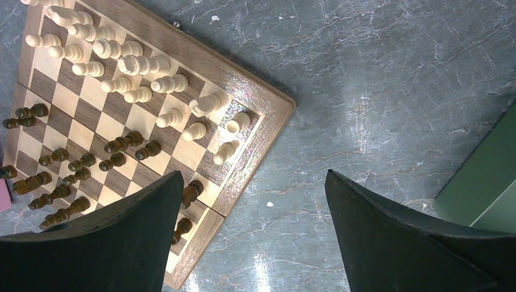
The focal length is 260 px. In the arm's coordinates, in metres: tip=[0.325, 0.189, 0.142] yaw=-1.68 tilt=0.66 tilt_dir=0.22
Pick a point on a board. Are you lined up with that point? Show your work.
Board: at (92, 117)
Spot straight below the gripper: (285, 131)
Gap right in the picture ≈ -0.212 m
Gap up in the picture ≈ 0.014 m
Picture right, in the arm's axes = (cos(yaw), sin(yaw)) = (cos(-1.68), sin(-1.68)) = (-0.109, -0.994)
Picture up, in the arm's axes = (-sin(yaw), cos(yaw)) = (0.994, -0.109)
Move = gap right × picture right + gap up × picture up = -0.212 × (-0.109, -0.994) + 0.014 × (0.994, -0.109) = (0.037, 0.209) m
Target = tip + move = (0.325, 0.189) + (0.037, 0.209) = (0.362, 0.398) m
Length of the move = √(0.037² + 0.209²) = 0.212 m
Lined up (within 0.02 m)? 0.212 ≥ 0.02, so no
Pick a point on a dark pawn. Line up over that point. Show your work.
Dark pawn: at (61, 191)
Spot straight below the gripper: (285, 131)
Gap right in the picture ≈ -0.272 m
Gap up in the picture ≈ -0.080 m
Picture right, in the arm's axes = (cos(yaw), sin(yaw)) = (cos(-1.68), sin(-1.68)) = (-0.109, -0.994)
Picture up, in the arm's axes = (-sin(yaw), cos(yaw)) = (0.994, -0.109)
Move = gap right × picture right + gap up × picture up = -0.272 × (-0.109, -0.994) + (-0.080) × (0.994, -0.109) = (-0.050, 0.279) m
Target = tip + move = (0.325, 0.189) + (-0.050, 0.279) = (0.275, 0.468) m
Length of the move = √((-0.050)² + 0.279²) = 0.283 m
Already lined up (within 0.02 m)? 0.283 ≥ 0.02, so no
